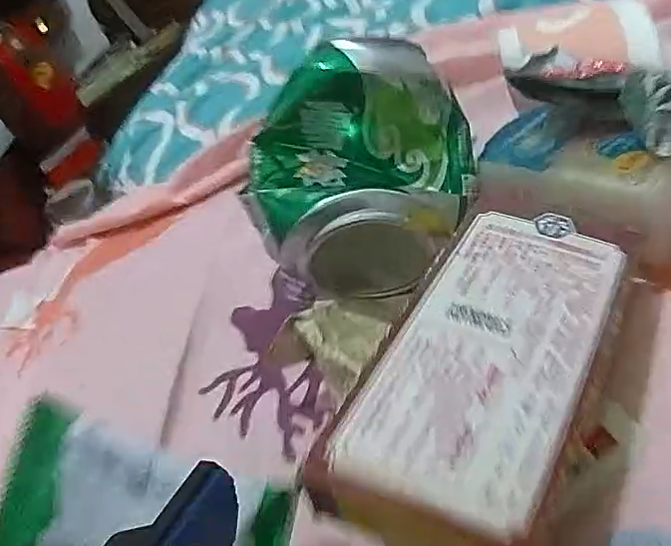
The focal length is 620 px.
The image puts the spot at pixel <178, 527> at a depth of 92 millimetres.
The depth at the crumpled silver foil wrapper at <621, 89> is 193 millimetres.
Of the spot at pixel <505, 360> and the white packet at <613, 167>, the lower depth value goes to the spot at pixel <505, 360>.
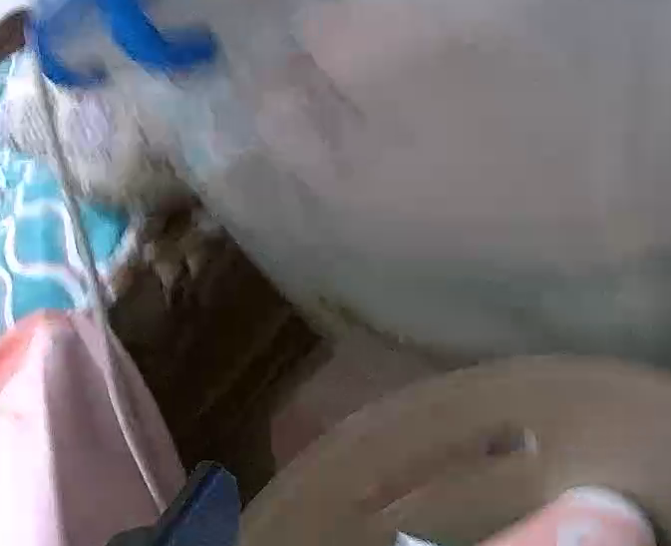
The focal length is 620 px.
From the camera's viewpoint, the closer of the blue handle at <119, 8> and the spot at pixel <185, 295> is the blue handle at <119, 8>.
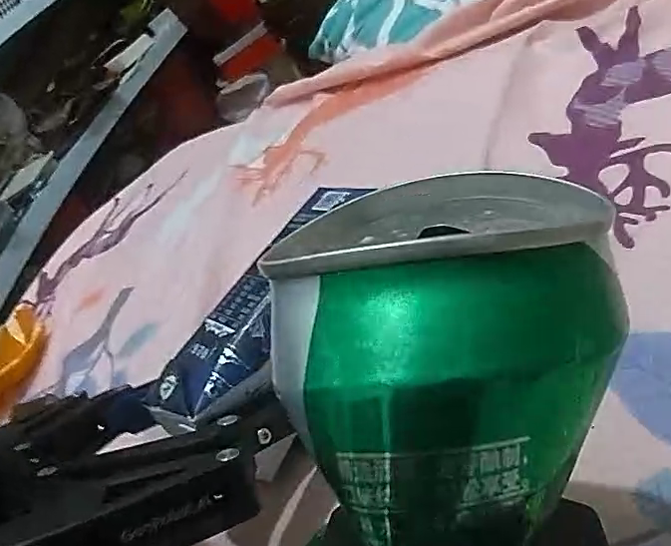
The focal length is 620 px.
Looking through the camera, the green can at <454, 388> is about 68 millimetres away.
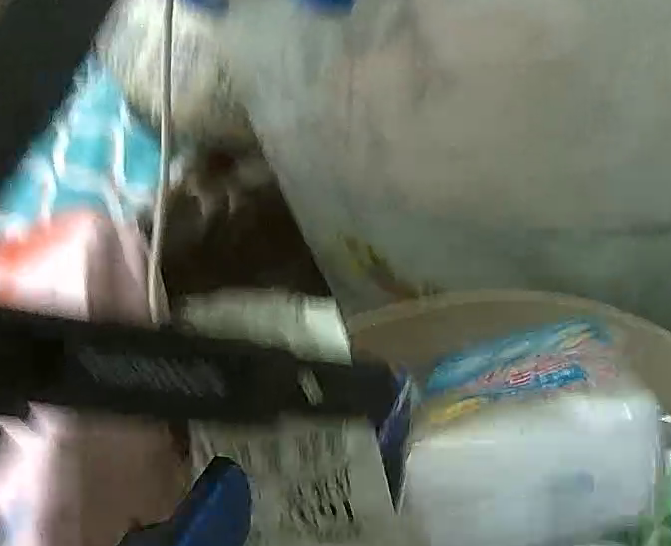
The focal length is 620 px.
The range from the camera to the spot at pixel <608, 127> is 198 millimetres.
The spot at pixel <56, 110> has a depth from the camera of 119 millimetres.
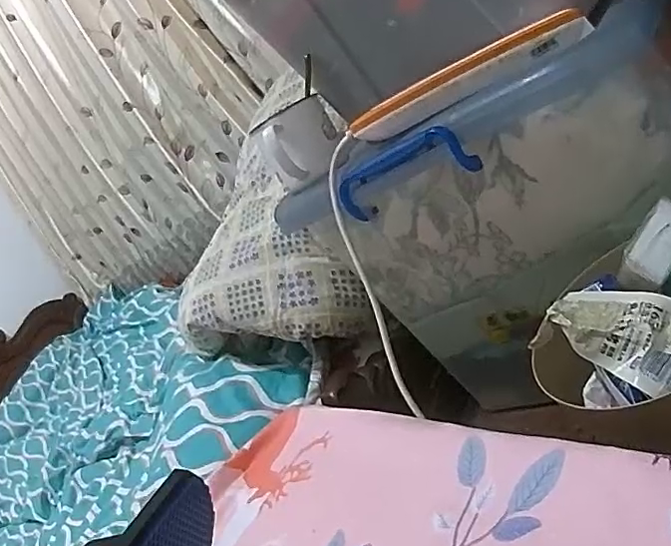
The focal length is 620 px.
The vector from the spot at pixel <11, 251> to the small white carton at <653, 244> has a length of 2637 millimetres.
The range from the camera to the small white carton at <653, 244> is 393 millimetres.
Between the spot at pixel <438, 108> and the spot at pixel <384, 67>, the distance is 125 millimetres.
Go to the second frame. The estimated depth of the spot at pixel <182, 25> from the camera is 169 millimetres.
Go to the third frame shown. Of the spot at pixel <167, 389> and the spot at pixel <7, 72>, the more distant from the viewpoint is the spot at pixel <7, 72>.
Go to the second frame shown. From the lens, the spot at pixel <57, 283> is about 591 millimetres away.
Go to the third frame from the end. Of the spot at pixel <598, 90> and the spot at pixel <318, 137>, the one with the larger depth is the spot at pixel <318, 137>.
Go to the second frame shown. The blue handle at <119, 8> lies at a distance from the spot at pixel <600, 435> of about 206 millimetres.
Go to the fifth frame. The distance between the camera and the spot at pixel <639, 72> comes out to 455 millimetres.
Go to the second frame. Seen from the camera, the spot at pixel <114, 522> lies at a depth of 289 millimetres.
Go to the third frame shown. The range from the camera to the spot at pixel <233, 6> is 1926 millimetres.
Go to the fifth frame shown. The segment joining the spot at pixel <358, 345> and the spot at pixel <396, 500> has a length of 470 millimetres.
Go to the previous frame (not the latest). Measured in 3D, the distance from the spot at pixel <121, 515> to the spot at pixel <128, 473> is 26 millimetres.
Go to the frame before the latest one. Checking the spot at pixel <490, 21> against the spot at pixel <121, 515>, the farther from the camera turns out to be the spot at pixel <121, 515>.
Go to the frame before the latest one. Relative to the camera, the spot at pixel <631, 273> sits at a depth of 233 millimetres.
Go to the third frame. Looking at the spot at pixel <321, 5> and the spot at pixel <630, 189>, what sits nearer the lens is the spot at pixel <630, 189>.
